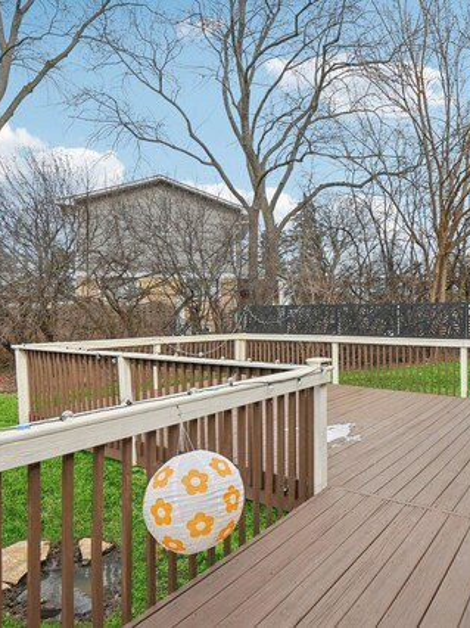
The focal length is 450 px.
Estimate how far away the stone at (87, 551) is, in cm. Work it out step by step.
Edge pixels: (77, 547), (114, 547)
Real span ~ 26.1 cm
Apparent span = 114 - 77 = 37 px
Depth = focal length * real span / apparent span = 450 * 26.1 / 37 = 317.4 cm
